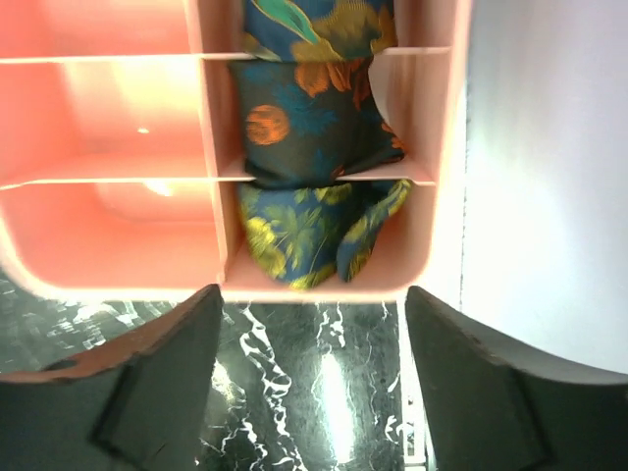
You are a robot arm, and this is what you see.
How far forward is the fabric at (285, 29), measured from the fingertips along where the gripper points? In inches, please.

3.6 inches

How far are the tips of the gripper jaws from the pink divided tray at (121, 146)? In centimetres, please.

19.6 centimetres

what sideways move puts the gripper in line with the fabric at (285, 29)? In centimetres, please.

Left: 1.2 centimetres

